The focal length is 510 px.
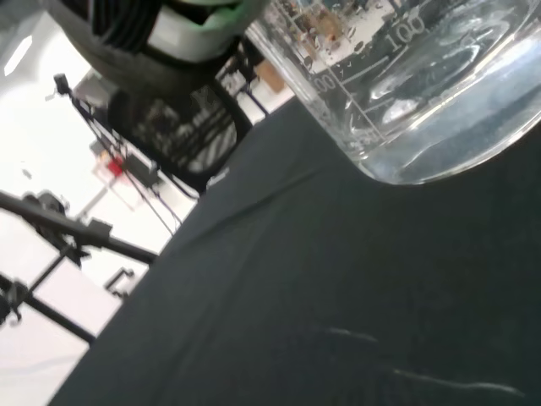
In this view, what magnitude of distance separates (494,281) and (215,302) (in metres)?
0.252

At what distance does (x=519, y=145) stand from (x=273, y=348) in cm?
18.3

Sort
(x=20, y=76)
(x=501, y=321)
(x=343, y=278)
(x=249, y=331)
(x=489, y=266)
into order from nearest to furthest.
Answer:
(x=501, y=321) → (x=489, y=266) → (x=343, y=278) → (x=249, y=331) → (x=20, y=76)

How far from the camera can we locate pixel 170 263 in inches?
24.35

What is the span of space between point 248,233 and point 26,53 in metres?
5.555

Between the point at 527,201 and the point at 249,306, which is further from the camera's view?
the point at 249,306

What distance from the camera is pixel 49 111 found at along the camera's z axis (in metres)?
5.312

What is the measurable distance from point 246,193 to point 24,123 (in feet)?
17.419

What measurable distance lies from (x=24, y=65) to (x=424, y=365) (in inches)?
229.37

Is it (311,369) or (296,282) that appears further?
(296,282)

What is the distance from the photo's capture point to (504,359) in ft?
0.638

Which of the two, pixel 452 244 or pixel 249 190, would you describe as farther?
pixel 249 190

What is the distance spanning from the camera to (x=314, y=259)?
363 millimetres

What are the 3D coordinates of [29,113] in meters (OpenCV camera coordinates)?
(-2.456, -0.911, 5.259)

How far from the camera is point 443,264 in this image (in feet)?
0.851

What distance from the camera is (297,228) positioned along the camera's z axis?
42.2cm

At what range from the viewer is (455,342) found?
217 mm

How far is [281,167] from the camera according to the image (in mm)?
586

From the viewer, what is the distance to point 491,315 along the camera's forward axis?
0.703ft

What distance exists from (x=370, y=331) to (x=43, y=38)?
5.785 meters

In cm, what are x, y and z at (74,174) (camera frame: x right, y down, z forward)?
(-205.9, -30.5, 541.2)

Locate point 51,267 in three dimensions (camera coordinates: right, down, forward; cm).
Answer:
(-30.7, 8.9, 72.5)

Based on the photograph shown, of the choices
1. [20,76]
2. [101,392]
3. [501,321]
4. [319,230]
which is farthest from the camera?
[20,76]
